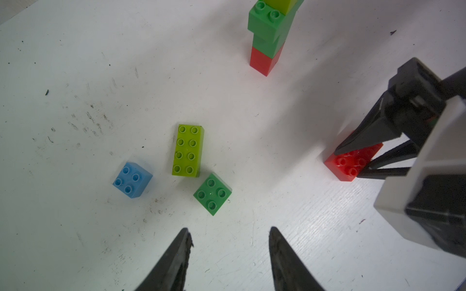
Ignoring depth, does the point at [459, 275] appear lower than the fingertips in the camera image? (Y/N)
Y.
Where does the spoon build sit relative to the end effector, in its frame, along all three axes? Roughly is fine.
Shift 35 millimetres to the right, 106 millimetres up and 132 millimetres forward.
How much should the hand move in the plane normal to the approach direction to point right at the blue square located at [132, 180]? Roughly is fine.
The alignment correction needed for the blue square located at [132, 180] in the gripper frame is 123 millimetres to the left and 43 millimetres down.
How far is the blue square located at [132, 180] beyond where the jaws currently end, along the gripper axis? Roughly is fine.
101 millimetres forward.
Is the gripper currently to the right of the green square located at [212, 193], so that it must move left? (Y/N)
Y
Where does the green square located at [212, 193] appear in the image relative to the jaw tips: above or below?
In the image, the green square located at [212, 193] is above the jaw tips.
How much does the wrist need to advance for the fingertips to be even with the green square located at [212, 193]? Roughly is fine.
Roughly 77 millimetres ahead of the tips.
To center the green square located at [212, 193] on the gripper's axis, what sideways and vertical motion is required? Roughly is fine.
To line the gripper up with the green square located at [212, 193] in its own frame, it should move 20 millimetres to the left and 42 millimetres down.
